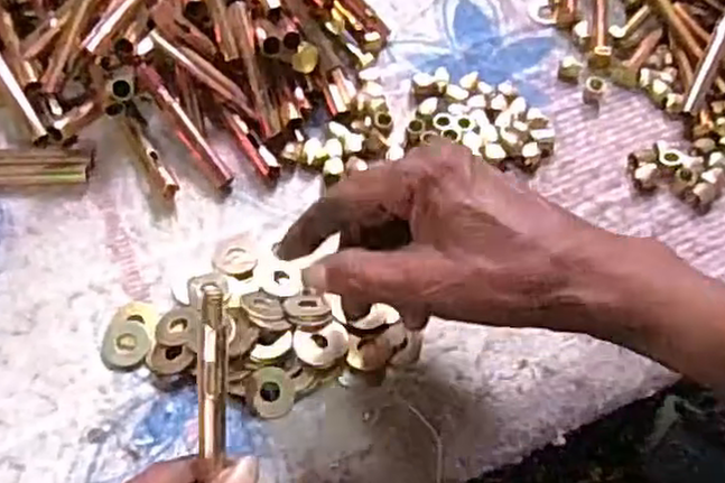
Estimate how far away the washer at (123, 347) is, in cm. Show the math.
Edge pixels: (101, 345), (151, 345)
Real size ≈ 2.6 cm
Size in pixels = 151 − 101 = 50 px
Focal length ≈ 790 px
Distance = focal length × real size / size in pixels = 790 × 2.6 / 50 = 41.1 cm
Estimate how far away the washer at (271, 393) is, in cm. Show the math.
Edge pixels: (270, 366), (270, 419)
Real size ≈ 2.7 cm
Size in pixels = 419 − 366 = 53 px
Distance = focal length × real size / size in pixels = 790 × 2.7 / 53 = 40.2 cm
